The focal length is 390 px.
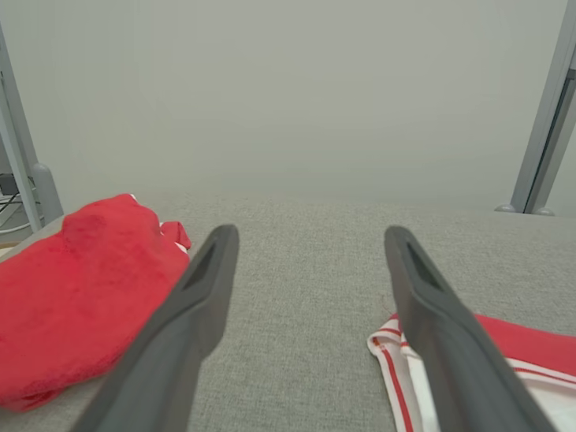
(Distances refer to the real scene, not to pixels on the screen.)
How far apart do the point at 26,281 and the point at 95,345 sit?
0.237 ft

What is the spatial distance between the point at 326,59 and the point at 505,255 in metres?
0.45

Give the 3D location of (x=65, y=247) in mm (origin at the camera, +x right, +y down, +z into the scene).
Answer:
(-152, 22, 278)

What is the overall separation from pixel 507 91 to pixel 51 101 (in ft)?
2.76

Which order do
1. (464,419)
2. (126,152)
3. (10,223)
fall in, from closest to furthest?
(464,419), (126,152), (10,223)

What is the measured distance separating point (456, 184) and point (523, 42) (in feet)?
0.84

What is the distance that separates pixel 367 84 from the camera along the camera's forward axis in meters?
0.64

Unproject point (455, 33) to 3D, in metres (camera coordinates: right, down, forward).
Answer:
(0.263, -0.286, 0.573)

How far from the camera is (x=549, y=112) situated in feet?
1.96

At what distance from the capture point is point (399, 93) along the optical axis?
2.080 feet

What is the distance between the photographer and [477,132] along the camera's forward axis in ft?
2.09

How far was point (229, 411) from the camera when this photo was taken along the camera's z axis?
207 millimetres

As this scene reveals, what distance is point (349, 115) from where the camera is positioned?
0.67 meters

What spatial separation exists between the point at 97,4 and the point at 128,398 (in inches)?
30.83

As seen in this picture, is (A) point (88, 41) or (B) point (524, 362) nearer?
(B) point (524, 362)

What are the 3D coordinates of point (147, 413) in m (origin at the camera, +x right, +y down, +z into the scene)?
(-0.022, 0.032, 0.064)

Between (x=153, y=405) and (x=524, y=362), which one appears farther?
(x=524, y=362)

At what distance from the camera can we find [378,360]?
0.23 metres

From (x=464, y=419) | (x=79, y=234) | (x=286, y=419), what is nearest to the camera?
(x=464, y=419)

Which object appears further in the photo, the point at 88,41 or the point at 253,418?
the point at 88,41

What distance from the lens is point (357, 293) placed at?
0.925 feet

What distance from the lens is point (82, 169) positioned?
33.30 inches

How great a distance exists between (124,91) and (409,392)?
2.387 feet
